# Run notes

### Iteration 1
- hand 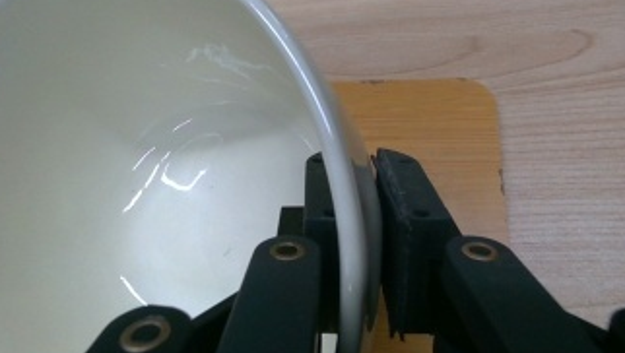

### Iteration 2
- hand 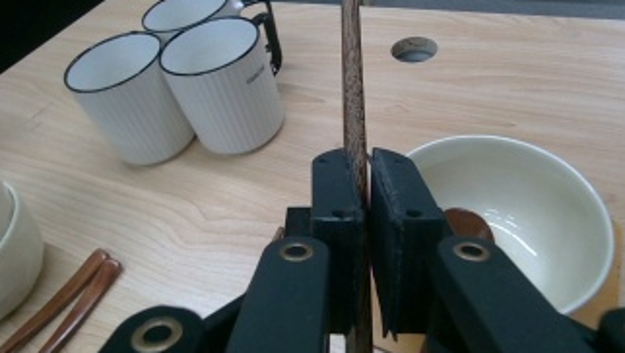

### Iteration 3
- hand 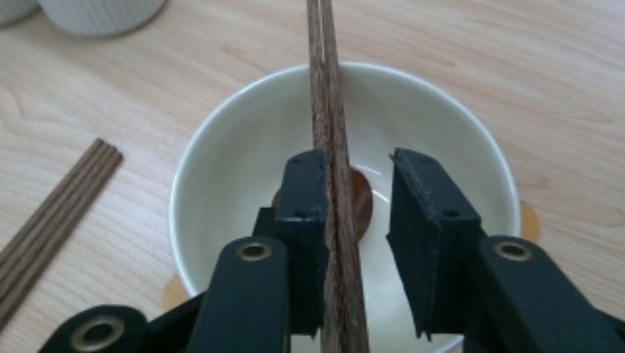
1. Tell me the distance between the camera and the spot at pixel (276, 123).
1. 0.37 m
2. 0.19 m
2
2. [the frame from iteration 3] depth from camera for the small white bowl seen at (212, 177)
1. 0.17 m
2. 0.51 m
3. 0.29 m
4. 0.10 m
1
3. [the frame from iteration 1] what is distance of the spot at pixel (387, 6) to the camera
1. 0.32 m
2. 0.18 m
2
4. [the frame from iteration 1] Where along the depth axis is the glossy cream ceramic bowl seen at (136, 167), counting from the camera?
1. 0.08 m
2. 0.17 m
2
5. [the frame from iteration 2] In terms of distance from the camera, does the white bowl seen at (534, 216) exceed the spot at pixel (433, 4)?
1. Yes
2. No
2
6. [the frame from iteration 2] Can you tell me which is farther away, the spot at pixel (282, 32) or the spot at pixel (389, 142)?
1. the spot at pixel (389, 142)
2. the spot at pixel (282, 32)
2
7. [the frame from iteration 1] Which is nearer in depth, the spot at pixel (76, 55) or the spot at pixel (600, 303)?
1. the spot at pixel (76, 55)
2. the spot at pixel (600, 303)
2
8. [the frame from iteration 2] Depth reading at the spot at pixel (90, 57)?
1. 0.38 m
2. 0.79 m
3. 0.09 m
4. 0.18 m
1
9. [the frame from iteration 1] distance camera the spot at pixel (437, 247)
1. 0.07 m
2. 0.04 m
1
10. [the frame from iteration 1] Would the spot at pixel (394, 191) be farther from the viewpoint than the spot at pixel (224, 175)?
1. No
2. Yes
1
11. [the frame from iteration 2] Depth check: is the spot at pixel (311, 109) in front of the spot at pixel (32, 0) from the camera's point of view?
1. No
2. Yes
2
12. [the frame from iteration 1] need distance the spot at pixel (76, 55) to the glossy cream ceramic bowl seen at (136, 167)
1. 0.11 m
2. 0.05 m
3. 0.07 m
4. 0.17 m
2
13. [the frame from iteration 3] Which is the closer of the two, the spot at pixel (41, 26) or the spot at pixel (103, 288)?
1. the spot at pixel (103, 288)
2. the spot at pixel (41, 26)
1
